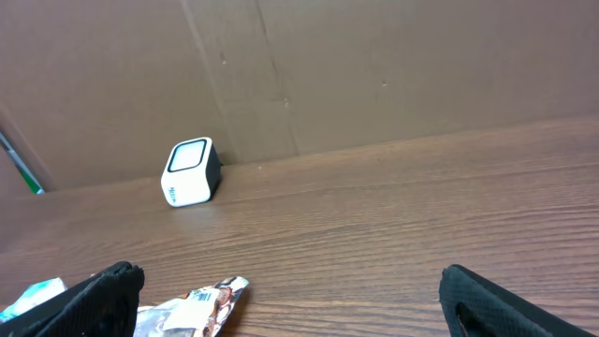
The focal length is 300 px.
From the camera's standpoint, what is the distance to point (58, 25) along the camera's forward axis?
638 mm

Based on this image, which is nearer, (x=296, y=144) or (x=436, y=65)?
(x=436, y=65)

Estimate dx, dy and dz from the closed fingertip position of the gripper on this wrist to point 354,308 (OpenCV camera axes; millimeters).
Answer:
(55, 101, 196)

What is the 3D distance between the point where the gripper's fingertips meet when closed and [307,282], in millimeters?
257

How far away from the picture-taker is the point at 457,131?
57.1cm

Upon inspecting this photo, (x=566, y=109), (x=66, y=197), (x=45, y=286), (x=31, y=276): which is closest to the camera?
(x=45, y=286)

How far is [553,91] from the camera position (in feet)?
1.671

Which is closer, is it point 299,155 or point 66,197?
point 299,155

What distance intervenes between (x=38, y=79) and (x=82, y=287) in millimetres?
894

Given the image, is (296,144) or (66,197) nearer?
(296,144)

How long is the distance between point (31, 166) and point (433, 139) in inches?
42.84

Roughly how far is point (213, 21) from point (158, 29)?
12.2 centimetres

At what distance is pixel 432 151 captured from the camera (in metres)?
0.527

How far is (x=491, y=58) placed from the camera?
50.4 cm

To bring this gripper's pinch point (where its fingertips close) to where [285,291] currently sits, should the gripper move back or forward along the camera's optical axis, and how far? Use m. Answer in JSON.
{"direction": "forward", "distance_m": 0.236}

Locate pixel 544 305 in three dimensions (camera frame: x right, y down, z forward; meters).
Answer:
(0.205, 0.115, 0.248)

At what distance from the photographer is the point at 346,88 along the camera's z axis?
0.576m

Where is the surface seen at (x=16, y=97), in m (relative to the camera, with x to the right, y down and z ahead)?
(-0.712, -0.176, 0.764)

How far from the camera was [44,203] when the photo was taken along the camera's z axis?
78.5 cm

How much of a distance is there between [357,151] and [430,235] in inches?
10.90

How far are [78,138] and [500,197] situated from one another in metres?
0.931

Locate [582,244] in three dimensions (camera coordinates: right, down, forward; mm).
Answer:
(275, 75, 290)

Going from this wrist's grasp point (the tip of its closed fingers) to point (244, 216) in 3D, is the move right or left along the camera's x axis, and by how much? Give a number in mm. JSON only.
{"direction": "left", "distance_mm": 83}

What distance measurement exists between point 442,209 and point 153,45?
2.004ft

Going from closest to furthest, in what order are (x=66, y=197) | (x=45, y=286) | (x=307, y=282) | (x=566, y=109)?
(x=307, y=282)
(x=45, y=286)
(x=566, y=109)
(x=66, y=197)

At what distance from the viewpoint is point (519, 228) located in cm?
32.6

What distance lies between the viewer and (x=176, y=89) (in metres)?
0.652
